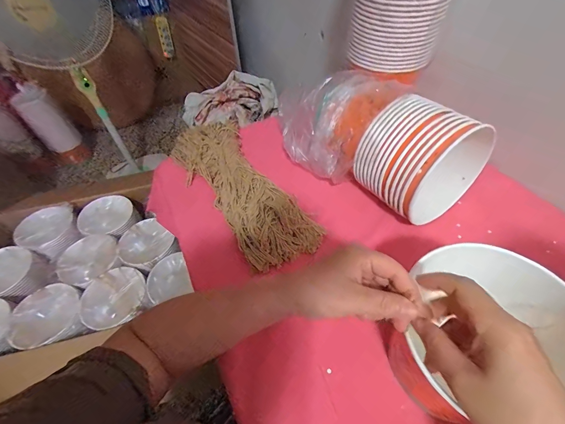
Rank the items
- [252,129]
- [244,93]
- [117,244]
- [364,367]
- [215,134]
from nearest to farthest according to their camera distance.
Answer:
1. [364,367]
2. [215,134]
3. [252,129]
4. [117,244]
5. [244,93]

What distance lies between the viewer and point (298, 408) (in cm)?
33.1

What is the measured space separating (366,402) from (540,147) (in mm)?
442

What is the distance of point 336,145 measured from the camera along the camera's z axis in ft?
1.569

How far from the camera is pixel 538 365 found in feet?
0.570

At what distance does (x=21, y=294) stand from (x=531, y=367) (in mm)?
1099

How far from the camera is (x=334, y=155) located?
1.590 feet

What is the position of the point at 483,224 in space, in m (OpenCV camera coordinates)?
(0.335, 0.020, 0.473)

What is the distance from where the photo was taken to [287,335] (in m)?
0.359

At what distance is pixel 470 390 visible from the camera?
18.1 cm

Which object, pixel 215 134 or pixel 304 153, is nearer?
pixel 304 153

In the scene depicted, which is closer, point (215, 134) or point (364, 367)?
point (364, 367)

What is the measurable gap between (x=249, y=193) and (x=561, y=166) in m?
0.467

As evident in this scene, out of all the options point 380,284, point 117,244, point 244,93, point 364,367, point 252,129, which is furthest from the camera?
point 244,93

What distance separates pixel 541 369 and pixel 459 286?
0.205 feet

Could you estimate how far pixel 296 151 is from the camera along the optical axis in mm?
532

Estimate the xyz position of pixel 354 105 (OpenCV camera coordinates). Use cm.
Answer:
(11.7, -17.3, 46.1)

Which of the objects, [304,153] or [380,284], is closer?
[380,284]

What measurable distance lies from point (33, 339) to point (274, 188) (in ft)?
2.323

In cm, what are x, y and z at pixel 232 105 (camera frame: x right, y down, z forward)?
(-19.4, -41.1, 109.7)

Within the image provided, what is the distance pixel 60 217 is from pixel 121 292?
1.316 feet

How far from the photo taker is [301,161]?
1.709ft

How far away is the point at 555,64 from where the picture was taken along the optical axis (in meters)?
0.401
